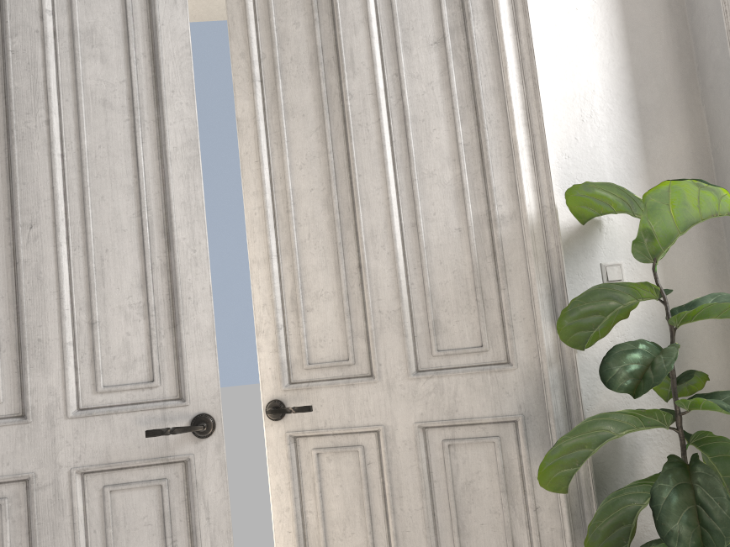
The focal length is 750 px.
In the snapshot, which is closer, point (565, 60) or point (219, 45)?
point (565, 60)

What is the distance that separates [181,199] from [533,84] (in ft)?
4.18

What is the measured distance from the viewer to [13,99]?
2.43m

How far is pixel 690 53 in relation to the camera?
273cm

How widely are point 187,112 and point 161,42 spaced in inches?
10.2

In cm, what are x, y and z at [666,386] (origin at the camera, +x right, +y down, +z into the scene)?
(96, 36, 240)

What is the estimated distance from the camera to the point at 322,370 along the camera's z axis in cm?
277

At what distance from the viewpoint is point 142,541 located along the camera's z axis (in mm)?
2346

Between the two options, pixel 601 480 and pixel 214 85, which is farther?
pixel 214 85

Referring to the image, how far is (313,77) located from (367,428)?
4.41 ft

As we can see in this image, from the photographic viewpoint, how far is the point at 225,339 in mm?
43300

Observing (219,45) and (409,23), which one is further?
(219,45)

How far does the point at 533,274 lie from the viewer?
255 cm

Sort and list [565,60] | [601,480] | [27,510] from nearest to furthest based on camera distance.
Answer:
1. [27,510]
2. [601,480]
3. [565,60]

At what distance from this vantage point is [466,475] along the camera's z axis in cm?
260

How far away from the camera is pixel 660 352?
2.07 meters

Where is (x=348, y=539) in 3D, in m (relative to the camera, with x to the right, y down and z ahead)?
(-0.06, 0.96, 2.70)

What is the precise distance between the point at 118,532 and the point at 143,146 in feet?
4.12

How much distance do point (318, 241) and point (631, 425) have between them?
1.27 metres

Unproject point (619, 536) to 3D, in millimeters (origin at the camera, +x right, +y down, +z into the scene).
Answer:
(785, 813, 2326)

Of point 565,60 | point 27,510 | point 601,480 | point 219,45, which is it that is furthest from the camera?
point 219,45

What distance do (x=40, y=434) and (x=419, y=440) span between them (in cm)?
125

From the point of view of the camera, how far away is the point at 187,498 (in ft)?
7.80
